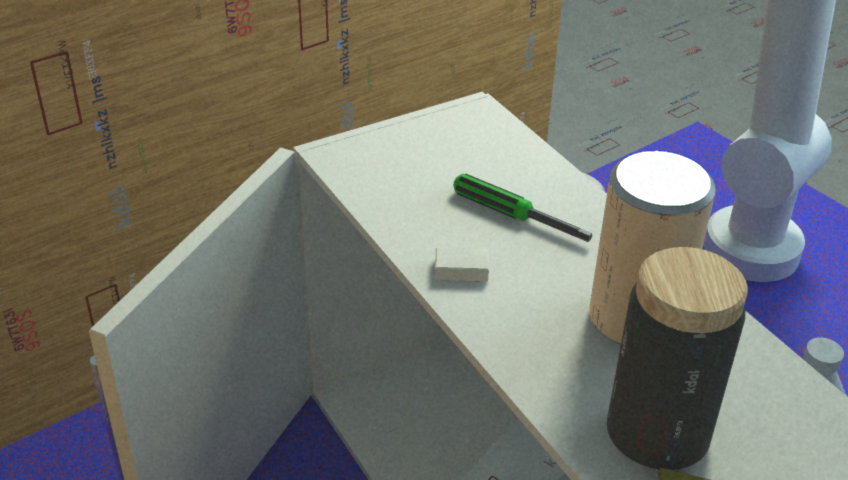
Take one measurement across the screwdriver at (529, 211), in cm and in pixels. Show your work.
True size ≈ 12.0 cm
Edge pixels: (454, 180), (590, 237)
Apparent size = √((590 - 454)² + (237 - 180)²) = 147 px
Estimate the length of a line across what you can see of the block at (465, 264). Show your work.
True size ≈ 3.8 cm
Edge pixels: (435, 263), (488, 265)
Apparent size = √((488 - 435)² + (265 - 263)²) = 53 px
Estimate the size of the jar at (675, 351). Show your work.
True size ≈ 13.6 cm
Edge pixels: (644, 465), (703, 250)
Apparent size = √((703 - 644)² + (465 - 250)²) = 223 px
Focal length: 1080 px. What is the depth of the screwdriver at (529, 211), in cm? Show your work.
Distance from the camera = focal length × true size / apparent size = 1080 × 12.0 / 147 = 88.2 cm
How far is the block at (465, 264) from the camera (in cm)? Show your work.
Distance from the camera = focal length × true size / apparent size = 1080 × 3.8 / 53 = 77.4 cm
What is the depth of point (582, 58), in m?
3.230
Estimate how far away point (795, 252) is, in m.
1.246
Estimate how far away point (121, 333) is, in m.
0.753
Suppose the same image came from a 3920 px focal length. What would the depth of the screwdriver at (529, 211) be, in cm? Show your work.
Distance from the camera = focal length × true size / apparent size = 3920 × 12.0 / 147 = 320.0 cm
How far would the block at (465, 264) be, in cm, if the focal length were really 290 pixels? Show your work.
Distance from the camera = focal length × true size / apparent size = 290 × 3.8 / 53 = 20.8 cm
